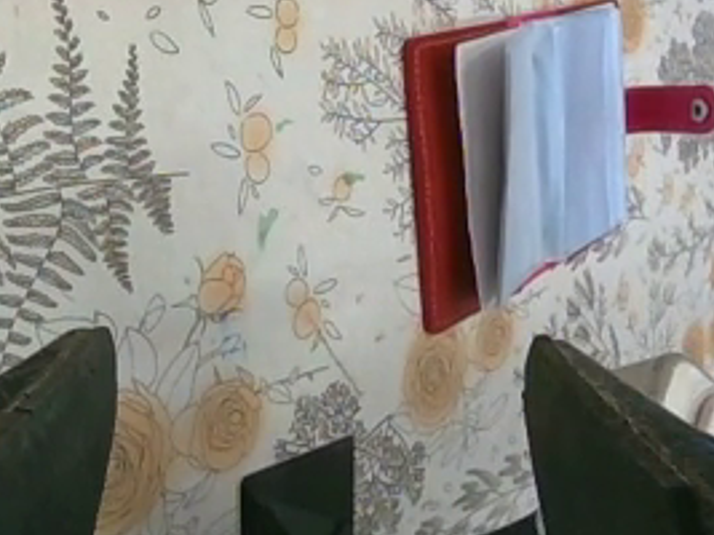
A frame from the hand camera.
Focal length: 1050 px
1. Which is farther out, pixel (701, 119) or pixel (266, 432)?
pixel (701, 119)
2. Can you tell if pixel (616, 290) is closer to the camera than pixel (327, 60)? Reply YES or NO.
NO
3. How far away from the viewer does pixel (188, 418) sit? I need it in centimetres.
28.6cm
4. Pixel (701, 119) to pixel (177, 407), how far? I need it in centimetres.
28.2cm
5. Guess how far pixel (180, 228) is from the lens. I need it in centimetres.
27.6cm
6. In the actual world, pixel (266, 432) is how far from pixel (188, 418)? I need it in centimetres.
3.3cm
